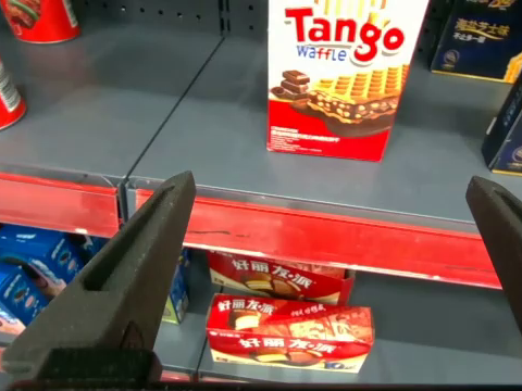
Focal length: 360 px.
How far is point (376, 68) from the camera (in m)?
0.241
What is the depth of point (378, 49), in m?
0.232
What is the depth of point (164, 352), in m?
0.546
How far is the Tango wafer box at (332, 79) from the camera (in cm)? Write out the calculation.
Physical size: about 9.7 cm
Edge pixels: (268, 79), (406, 80)
Size in the image = sqrt((406 - 268)^2 + (80 - 79)^2) = 138 px
Depth = focal length * physical size / size in the image = 360 * 9.7 / 138 = 25.3 cm
